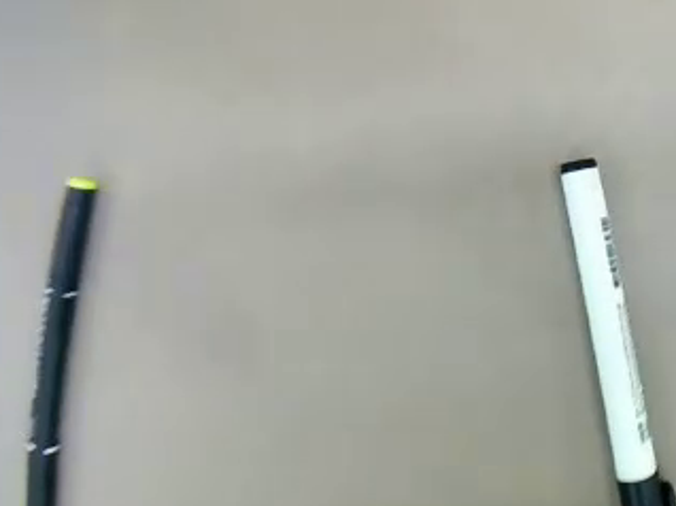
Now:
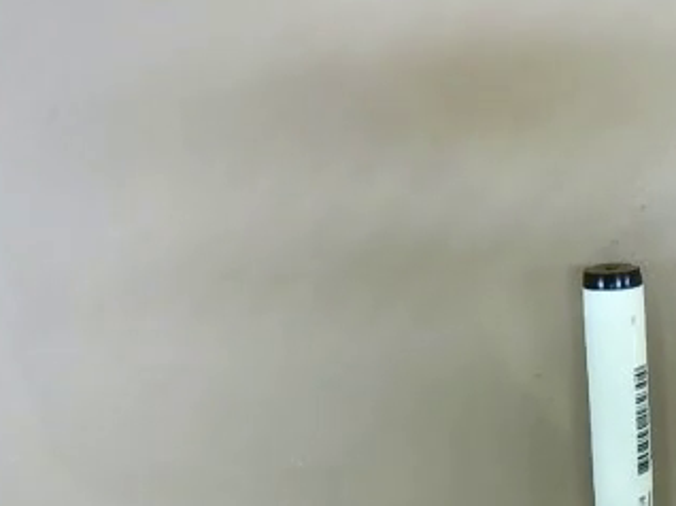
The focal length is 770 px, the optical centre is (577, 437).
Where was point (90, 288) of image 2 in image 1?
[249, 191]
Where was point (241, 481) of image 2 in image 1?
[352, 326]
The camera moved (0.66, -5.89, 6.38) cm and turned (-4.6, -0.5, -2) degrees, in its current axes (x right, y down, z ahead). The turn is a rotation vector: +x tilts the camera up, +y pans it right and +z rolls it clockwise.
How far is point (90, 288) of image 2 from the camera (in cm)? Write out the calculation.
In image 1: (249, 191)
Lens distortion: too large to triangulate
Depth ≈ 12.7 cm
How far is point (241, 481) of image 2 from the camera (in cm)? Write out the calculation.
In image 1: (352, 326)
Lens distortion: too large to triangulate
Depth ≈ 14.2 cm
